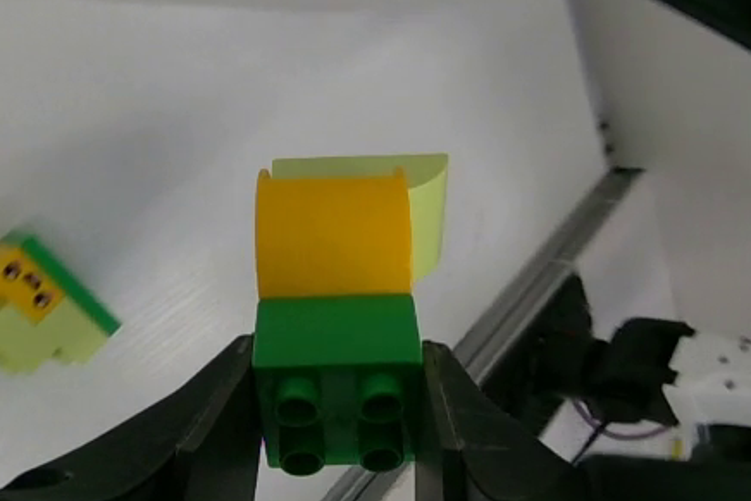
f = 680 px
Not the length, the width: how wide is the orange-yellow brick at column 333, row 236 in centimeters? Number only.
Answer: 3
How far apart, point to point, are the orange-yellow brick at column 333, row 236 and the dark green lego at column 338, row 362 in centimeters? Number only.
Answer: 3
